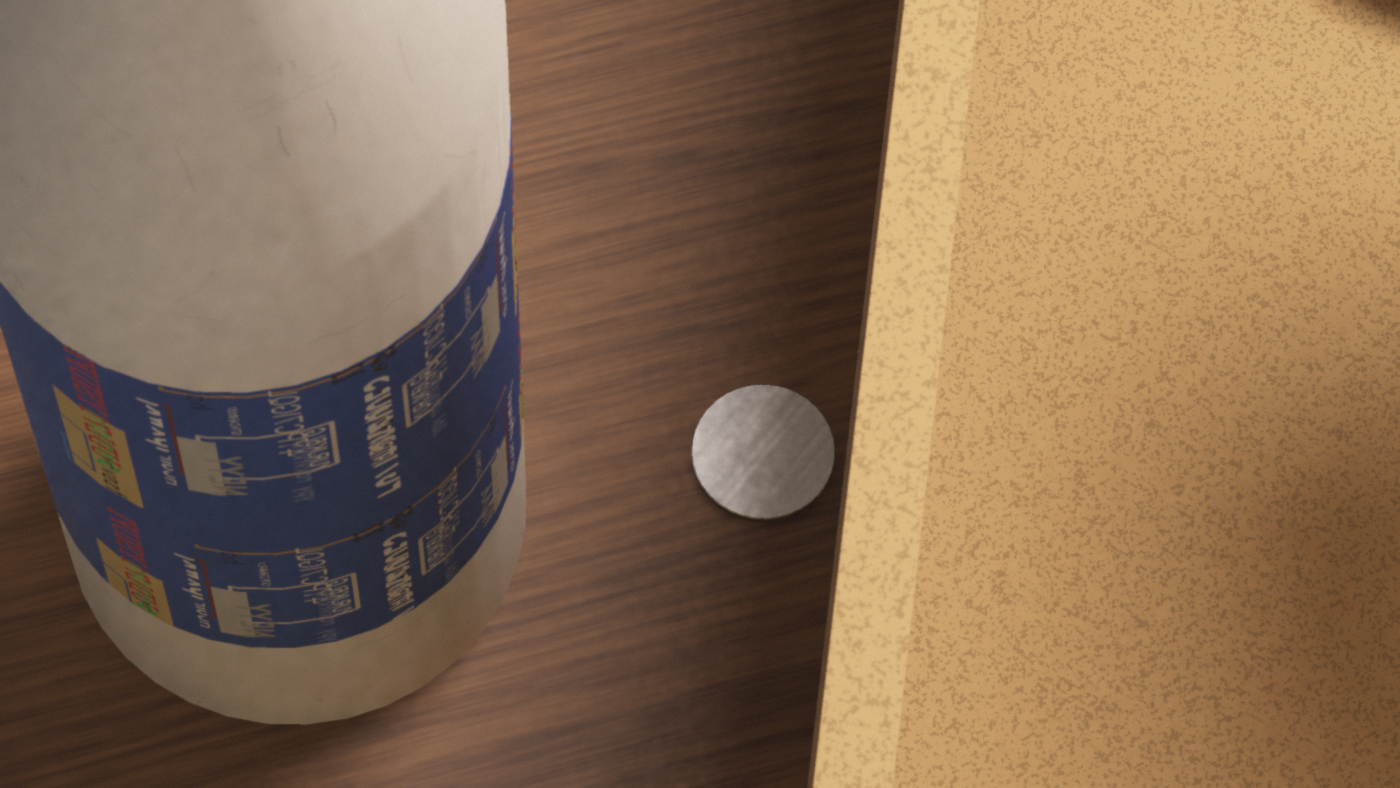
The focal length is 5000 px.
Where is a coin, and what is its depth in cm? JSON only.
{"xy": [763, 453], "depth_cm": 82.9}
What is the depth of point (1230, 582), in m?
0.822
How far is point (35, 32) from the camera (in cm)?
61.9
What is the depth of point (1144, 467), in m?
0.829
